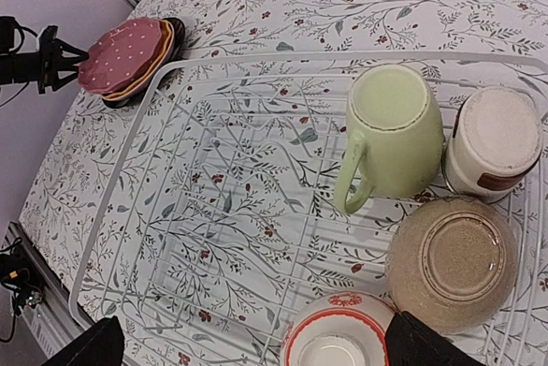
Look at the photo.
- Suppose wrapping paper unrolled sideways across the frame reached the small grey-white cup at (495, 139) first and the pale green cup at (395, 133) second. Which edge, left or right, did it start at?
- Right.
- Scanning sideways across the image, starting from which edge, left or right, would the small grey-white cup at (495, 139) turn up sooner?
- Right.
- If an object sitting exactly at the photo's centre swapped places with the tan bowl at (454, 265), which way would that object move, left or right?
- Right.
